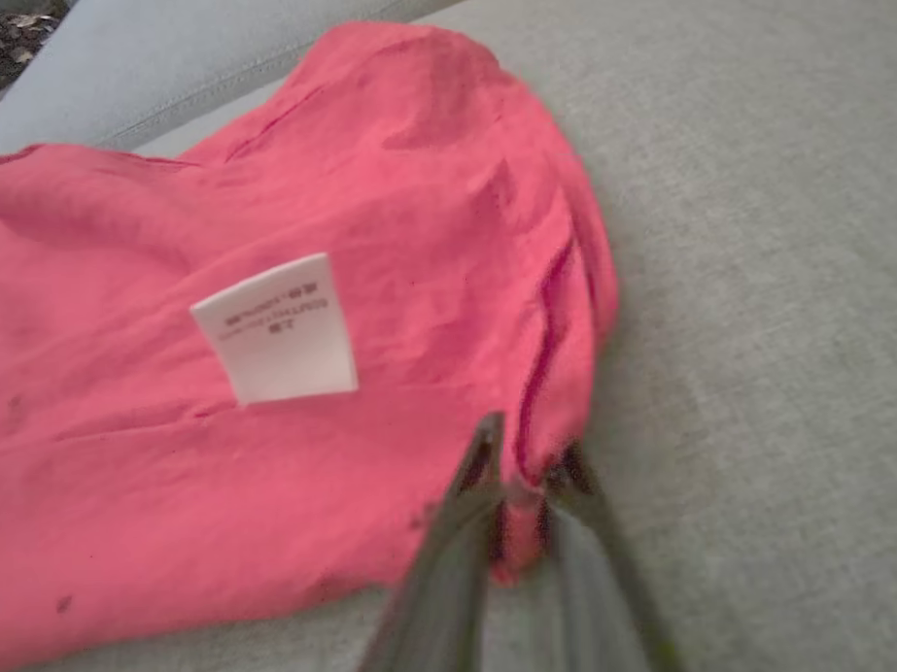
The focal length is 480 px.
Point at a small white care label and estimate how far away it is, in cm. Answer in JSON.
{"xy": [279, 327], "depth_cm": 9.9}
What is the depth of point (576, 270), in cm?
10.7
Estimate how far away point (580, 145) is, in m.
0.15
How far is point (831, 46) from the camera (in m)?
0.15
